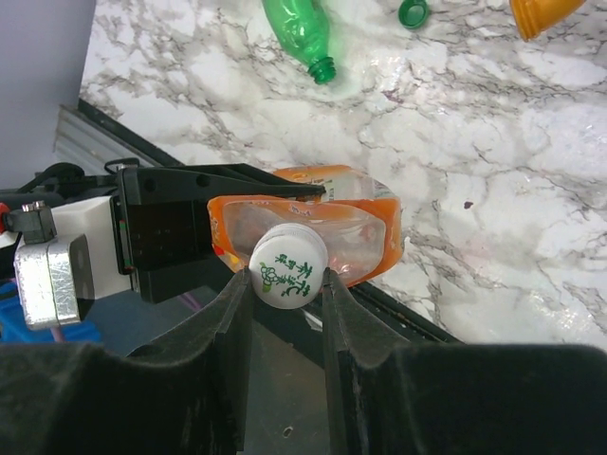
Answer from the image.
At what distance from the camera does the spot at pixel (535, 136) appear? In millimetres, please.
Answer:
Approximately 364 millimetres.
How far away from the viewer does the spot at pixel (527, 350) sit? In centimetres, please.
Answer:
I'd say 3.3 centimetres.
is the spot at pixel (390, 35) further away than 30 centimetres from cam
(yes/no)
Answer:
Yes.
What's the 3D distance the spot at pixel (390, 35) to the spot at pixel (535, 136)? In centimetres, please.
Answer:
I'd say 18.7 centimetres.
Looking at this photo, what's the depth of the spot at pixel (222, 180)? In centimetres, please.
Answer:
Roughly 23.8 centimetres.
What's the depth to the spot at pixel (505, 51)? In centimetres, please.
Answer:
Depth: 36.4 centimetres.
